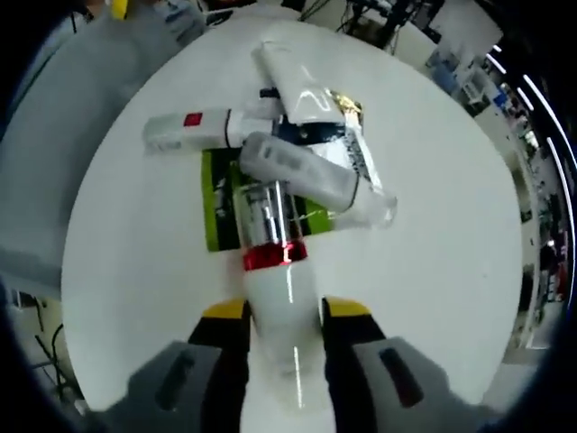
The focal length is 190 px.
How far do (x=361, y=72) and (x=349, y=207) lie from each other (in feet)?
0.84

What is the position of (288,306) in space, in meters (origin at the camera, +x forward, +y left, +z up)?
(0.090, -0.001, -0.047)

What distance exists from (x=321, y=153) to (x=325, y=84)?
12.1 cm

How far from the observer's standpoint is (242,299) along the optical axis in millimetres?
100

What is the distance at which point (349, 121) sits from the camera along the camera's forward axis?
0.589ft

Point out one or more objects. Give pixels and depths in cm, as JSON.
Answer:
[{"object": "desk", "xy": [433, 225], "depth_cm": 16.8}, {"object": "white tube", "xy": [297, 77], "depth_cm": 15.9}, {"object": "green packet", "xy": [216, 194], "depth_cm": 14.0}, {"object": "grey tube", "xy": [306, 171], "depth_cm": 11.9}, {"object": "white bottle", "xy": [279, 334], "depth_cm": 8.6}, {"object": "foil sachet", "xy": [347, 108], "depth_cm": 18.5}]

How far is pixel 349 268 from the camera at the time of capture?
0.470 ft

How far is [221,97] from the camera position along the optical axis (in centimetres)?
16.8

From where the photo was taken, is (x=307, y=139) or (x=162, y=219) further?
(x=307, y=139)

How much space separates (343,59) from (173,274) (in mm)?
373

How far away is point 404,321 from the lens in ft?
0.45

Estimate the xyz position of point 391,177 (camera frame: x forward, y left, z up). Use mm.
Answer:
(173, -109, 40)

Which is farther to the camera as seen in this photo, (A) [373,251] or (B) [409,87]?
(B) [409,87]

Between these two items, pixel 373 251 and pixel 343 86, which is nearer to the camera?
pixel 373 251

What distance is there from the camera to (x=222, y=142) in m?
0.13

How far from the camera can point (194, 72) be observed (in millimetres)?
176

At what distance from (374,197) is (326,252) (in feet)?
0.18

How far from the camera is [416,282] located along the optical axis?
14.9 cm
